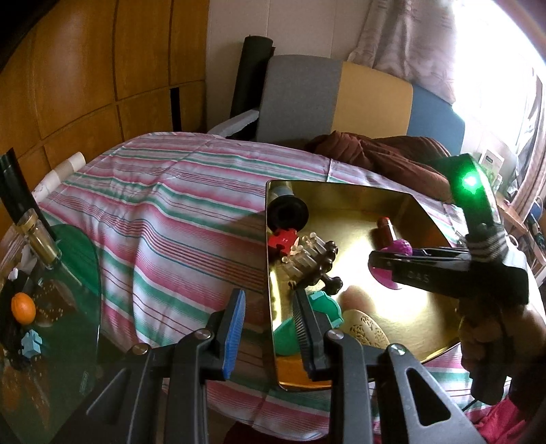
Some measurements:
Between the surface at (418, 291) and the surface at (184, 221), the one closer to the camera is the surface at (418, 291).
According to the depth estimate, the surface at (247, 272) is 25.4 centimetres from the camera.
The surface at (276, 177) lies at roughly 42.0 centimetres from the camera.
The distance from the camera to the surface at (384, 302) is 23.1 centimetres.
